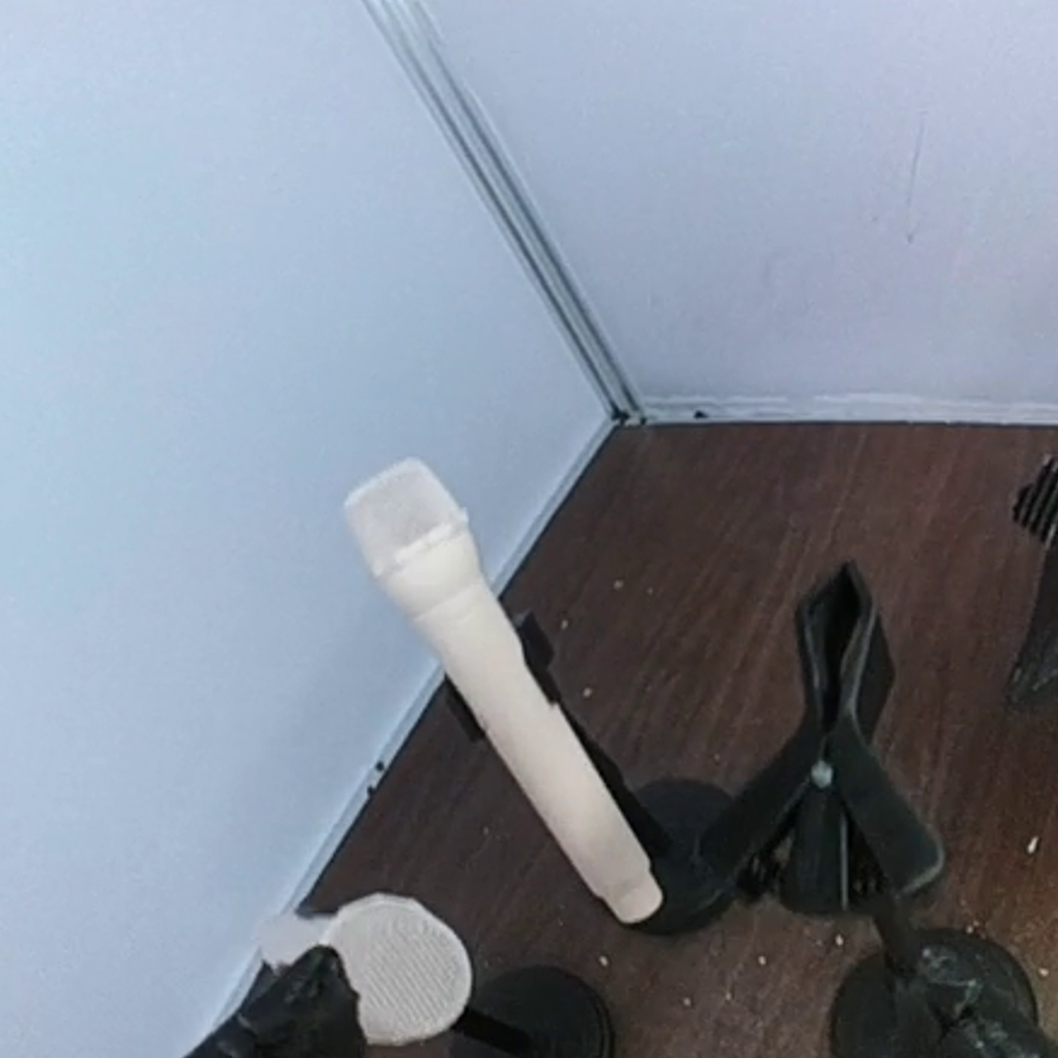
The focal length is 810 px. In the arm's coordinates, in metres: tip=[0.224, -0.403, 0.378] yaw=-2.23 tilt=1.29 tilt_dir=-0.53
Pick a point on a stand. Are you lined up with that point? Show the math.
Stand: pixel (532, 1054)
Going straight down, the gripper lands: below the image
Offset right in the image ≈ -0.221 m
Offset up in the image ≈ 0.096 m
Image right, in the arm's axes = (cos(yaw), sin(yaw)) = (cos(-2.23), sin(-2.23)) = (-0.612, -0.790)
Image up, in the arm's axes = (-sin(yaw), cos(yaw)) = (0.790, -0.612)
Move = offset right * image right + offset up * image up = -0.221 * (-0.612, -0.790) + 0.096 * (0.790, -0.612) = (0.211, 0.116) m
Target = tip + move = (0.224, -0.403) + (0.211, 0.116) = (0.435, -0.287) m
Distance to move = sqrt(0.211^2 + 0.116^2) = 0.241 m
Lined up (within 0.02 m)? 0.241 >= 0.02, so no
